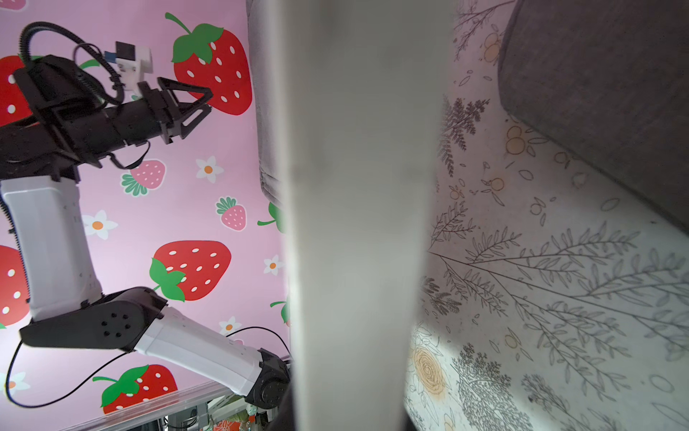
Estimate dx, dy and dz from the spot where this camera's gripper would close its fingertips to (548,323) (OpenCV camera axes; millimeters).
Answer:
(119, 9, 43)

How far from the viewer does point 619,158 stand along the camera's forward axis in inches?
3.60

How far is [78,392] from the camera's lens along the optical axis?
60.8 centimetres

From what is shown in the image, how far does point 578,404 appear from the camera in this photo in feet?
0.423

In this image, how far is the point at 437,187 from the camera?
0.206 metres

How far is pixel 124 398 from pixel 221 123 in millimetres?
740

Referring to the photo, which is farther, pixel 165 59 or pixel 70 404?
pixel 70 404

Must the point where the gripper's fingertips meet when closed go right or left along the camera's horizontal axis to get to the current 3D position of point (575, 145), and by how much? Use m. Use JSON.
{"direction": "right", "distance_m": 0.101}

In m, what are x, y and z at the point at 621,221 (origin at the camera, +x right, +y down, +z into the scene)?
(0.129, 0.004, 0.111)

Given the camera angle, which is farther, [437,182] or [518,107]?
[437,182]

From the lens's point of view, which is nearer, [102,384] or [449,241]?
[449,241]

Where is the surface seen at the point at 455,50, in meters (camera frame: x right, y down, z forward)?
(0.087, -0.113, 0.182)

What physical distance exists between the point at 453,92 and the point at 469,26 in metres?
0.040

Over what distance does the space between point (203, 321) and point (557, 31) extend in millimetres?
852

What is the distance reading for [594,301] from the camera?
0.120 m

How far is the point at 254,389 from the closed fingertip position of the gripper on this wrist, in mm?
416

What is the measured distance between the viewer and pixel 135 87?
1.183ft

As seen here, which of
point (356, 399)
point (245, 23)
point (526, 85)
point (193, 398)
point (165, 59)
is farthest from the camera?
point (193, 398)

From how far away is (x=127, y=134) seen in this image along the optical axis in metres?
0.356

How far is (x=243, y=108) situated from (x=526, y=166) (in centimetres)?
64.1

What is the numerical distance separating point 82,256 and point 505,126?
0.468m

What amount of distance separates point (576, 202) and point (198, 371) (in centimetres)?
49.5

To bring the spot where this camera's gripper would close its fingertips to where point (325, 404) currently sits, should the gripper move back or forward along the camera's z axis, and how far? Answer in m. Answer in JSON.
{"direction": "back", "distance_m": 0.030}

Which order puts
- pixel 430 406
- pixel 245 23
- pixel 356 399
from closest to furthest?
pixel 356 399 < pixel 430 406 < pixel 245 23

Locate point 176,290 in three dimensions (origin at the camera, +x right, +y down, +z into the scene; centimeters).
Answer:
(-44.0, 19.7, 64.9)

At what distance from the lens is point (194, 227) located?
2.084 feet

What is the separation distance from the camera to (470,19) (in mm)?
170
